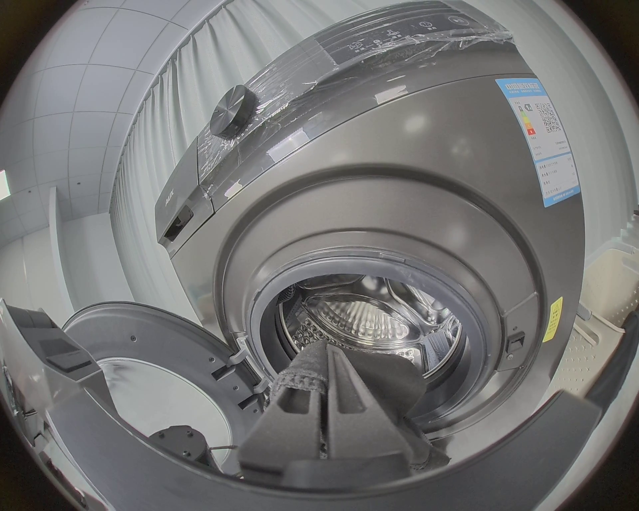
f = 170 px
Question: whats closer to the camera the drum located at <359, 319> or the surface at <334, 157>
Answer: The surface at <334, 157>.

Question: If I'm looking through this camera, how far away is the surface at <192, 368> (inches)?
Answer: 8.1 in.

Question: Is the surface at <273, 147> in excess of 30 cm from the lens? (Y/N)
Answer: N.

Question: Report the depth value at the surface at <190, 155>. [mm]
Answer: 191 mm.

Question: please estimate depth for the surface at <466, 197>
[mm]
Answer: 104 mm.

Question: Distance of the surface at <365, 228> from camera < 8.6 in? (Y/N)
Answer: Y.

